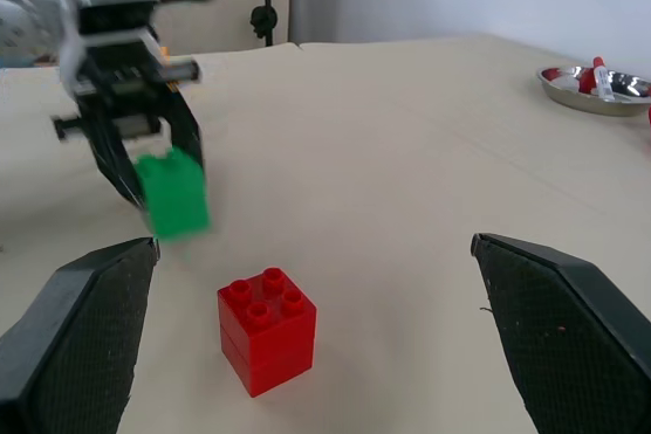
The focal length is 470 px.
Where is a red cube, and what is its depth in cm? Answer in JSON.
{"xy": [266, 329], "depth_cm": 19.1}
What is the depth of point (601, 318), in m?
0.064
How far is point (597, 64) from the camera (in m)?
0.639
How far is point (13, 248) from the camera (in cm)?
29.3
